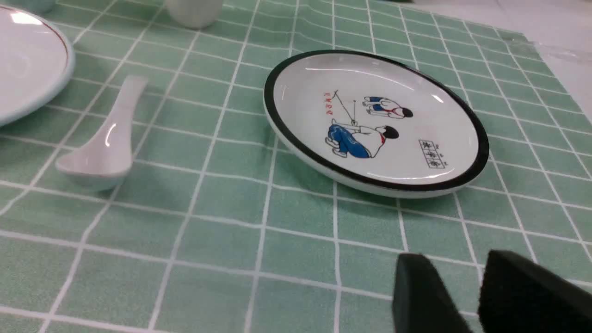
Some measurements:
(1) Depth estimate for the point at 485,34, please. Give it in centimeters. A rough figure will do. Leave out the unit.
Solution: 59
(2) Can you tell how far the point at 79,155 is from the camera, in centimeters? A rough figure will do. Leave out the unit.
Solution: 27
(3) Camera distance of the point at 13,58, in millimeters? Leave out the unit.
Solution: 329
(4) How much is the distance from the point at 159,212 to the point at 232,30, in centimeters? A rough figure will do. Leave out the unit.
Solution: 26
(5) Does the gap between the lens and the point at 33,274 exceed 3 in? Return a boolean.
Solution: true
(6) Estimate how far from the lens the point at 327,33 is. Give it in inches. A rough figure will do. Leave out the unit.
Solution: 19
